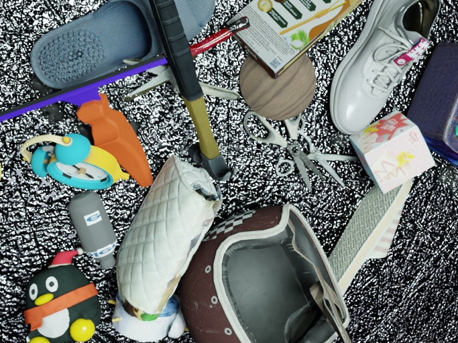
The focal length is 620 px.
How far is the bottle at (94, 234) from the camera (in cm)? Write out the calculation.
Edges: (79, 192), (109, 268)
Real size parallel to the image plane ~ 11.2 cm
Size in pixels = sqrt((109 - 79)**2 + (268 - 192)**2) = 82 px
Depth = focal length * real size / size in pixels = 620 * 11.2 / 82 = 84.7 cm
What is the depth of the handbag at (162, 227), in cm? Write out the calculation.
Edges: (204, 169), (126, 310)
Real size parallel to the image plane ~ 21.7 cm
Size in pixels = sqrt((204 - 126)**2 + (310 - 169)**2) = 161 px
Depth = focal length * real size / size in pixels = 620 * 21.7 / 161 = 83.6 cm
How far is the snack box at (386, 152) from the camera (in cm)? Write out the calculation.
Edges: (376, 121), (409, 179)
Real size parallel to the image plane ~ 10.7 cm
Size in pixels = sqrt((409 - 376)**2 + (179 - 121)**2) = 67 px
Depth = focal length * real size / size in pixels = 620 * 10.7 / 67 = 99.0 cm
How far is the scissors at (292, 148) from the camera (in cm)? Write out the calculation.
Edges: (250, 110), (311, 190)
Real size parallel to the image plane ~ 15.4 cm
Size in pixels = sqrt((311 - 250)**2 + (190 - 110)**2) = 101 px
Depth = focal length * real size / size in pixels = 620 * 15.4 / 101 = 94.5 cm
